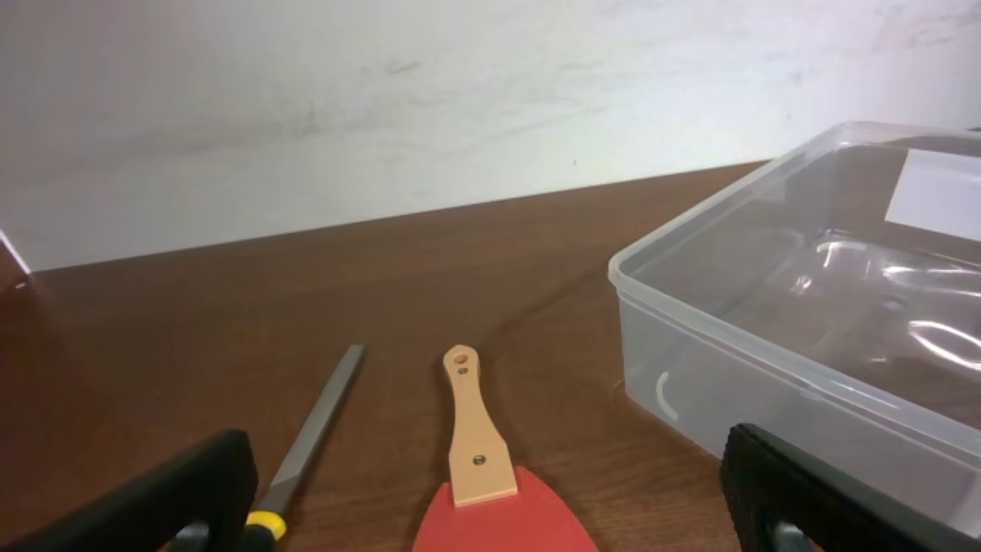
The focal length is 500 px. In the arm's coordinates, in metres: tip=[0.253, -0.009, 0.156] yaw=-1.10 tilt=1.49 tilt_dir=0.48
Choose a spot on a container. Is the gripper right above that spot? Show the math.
Container: pixel (799, 292)
Spot straight below the gripper: below the picture
Offset right in the picture ≈ 0.225 m
Offset up in the picture ≈ 0.266 m
Picture right, in the arm's axes = (cos(yaw), sin(yaw)) = (cos(-1.10), sin(-1.10)) = (0.454, -0.891)
Picture up, in the arm's axes = (-sin(yaw), cos(yaw)) = (0.891, 0.454)
Move = offset right × picture right + offset up × picture up = 0.225 × (0.454, -0.891) + 0.266 × (0.891, 0.454) = (0.339, -0.080) m
Target = tip + move = (0.253, -0.009) + (0.339, -0.080) = (0.592, -0.089) m
Length of the move = √(0.339² + (-0.080)²) = 0.348 m
Lined up (within 0.02 m)? 0.348 ≥ 0.02, so no
